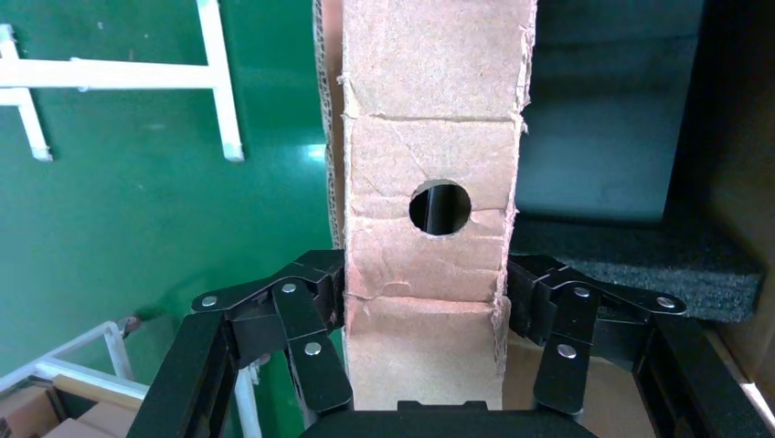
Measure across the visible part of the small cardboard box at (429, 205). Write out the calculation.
Real size ≈ 5.1 cm
Opposite edges: (345, 205), (513, 205)
Apparent size = 513 - 345 = 168 px
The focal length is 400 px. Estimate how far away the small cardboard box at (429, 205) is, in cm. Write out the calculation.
Distance = focal length × real size / apparent size = 400 × 5.1 / 168 = 12.1 cm
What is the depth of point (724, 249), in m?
0.325
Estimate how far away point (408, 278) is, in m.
0.129
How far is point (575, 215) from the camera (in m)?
0.396
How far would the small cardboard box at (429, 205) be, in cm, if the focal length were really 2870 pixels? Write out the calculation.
Distance = focal length × real size / apparent size = 2870 × 5.1 / 168 = 87.1 cm
